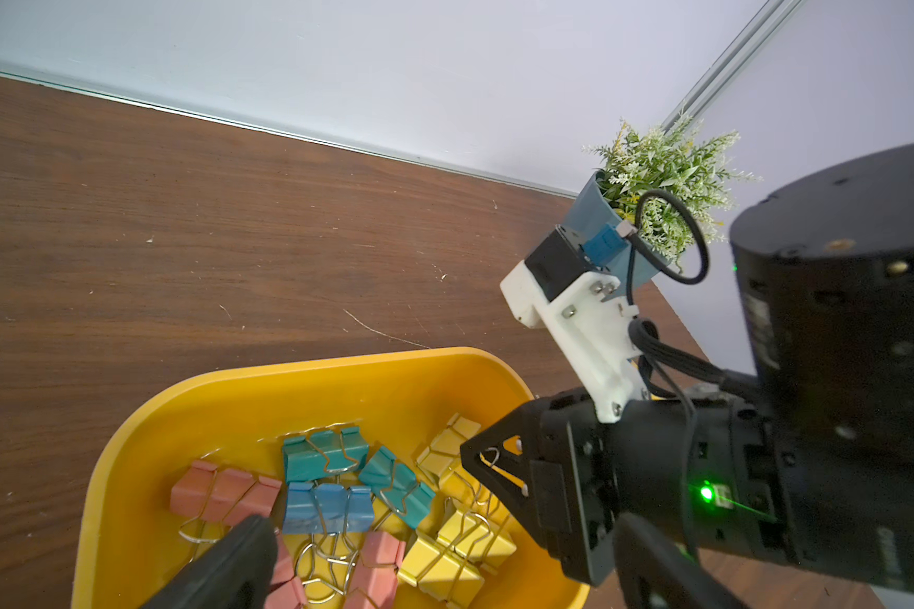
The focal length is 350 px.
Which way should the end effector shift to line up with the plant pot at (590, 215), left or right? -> Right
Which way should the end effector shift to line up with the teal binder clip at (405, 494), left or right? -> Left
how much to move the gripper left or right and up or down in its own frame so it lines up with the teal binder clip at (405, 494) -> Left by 2.3 cm, down by 11.7 cm
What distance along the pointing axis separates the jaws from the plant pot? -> 34.4 cm
